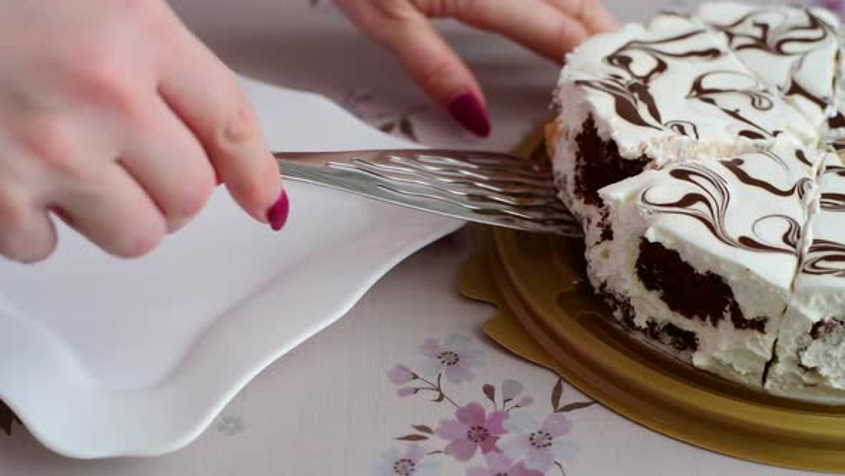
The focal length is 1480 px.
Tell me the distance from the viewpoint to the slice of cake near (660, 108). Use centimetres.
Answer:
57.8 cm.
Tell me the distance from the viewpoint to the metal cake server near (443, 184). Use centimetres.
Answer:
58.1 cm.
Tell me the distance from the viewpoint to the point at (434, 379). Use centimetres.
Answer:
54.5 cm.
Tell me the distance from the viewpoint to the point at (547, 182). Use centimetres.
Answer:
60.2 cm.
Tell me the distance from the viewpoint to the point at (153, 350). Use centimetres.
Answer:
53.7 cm.
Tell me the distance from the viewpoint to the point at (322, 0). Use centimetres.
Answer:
76.2 cm.
